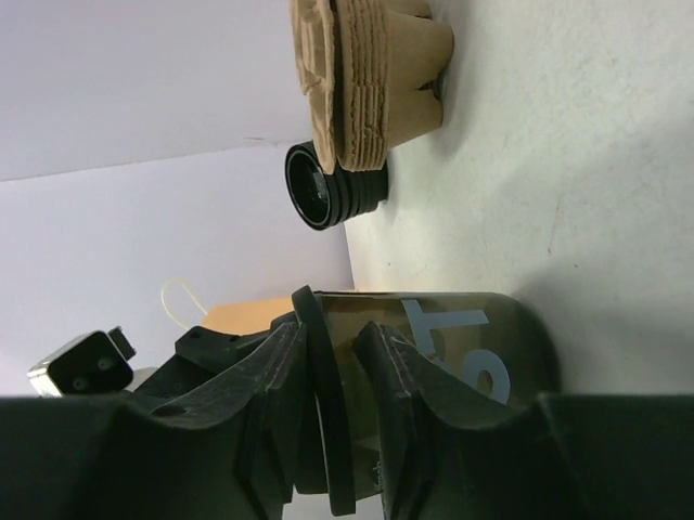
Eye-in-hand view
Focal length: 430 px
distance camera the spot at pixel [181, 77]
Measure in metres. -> Looks like 0.684 metres.
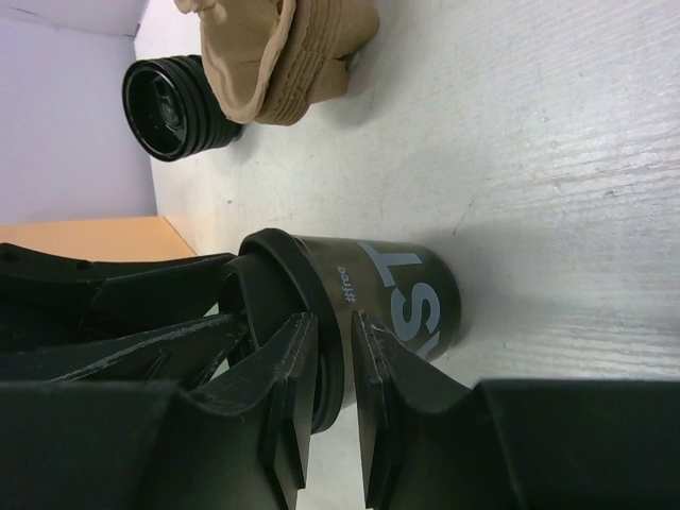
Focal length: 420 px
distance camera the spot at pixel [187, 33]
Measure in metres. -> Looks like 0.530 metres.
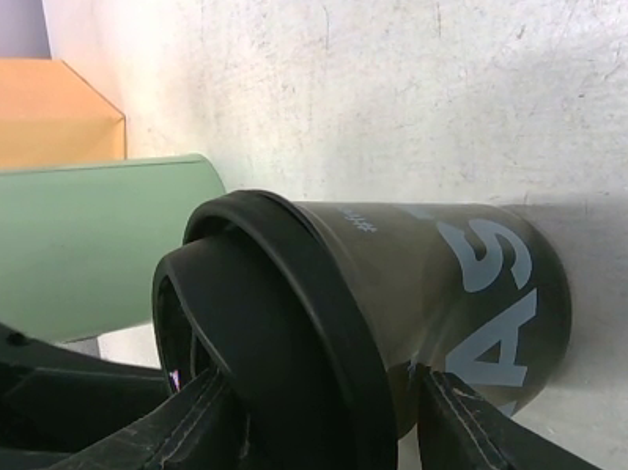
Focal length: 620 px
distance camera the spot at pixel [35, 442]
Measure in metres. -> Looks like 0.224 metres.
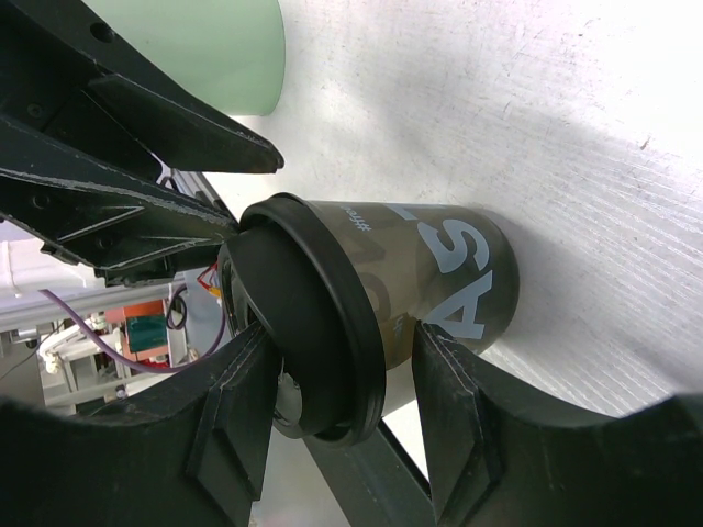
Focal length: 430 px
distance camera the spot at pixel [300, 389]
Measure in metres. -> Looks like 0.120 metres.
